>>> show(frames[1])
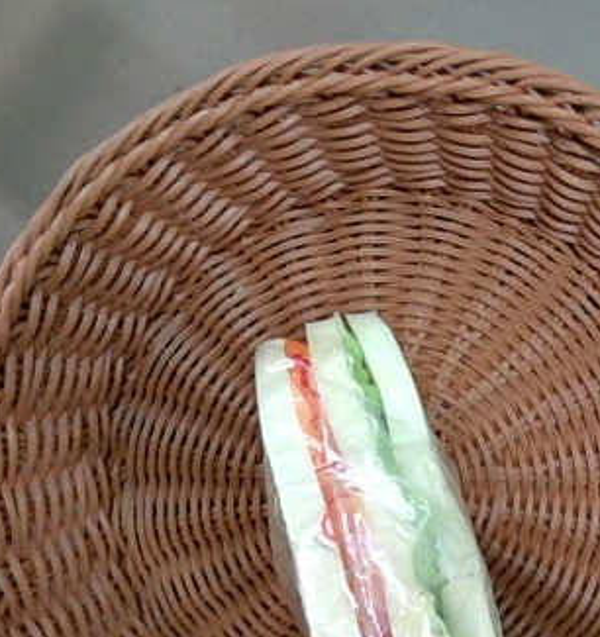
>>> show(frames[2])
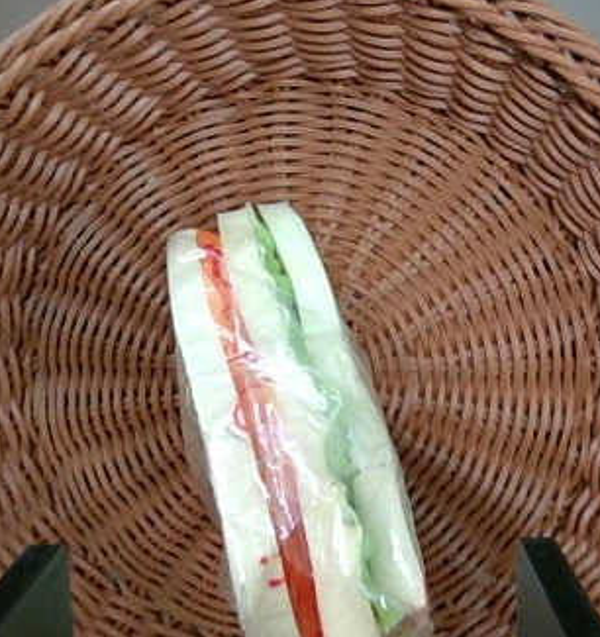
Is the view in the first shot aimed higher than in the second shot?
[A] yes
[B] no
A
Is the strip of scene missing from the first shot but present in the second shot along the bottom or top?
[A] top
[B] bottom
B
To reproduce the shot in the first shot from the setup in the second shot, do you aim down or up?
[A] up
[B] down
A
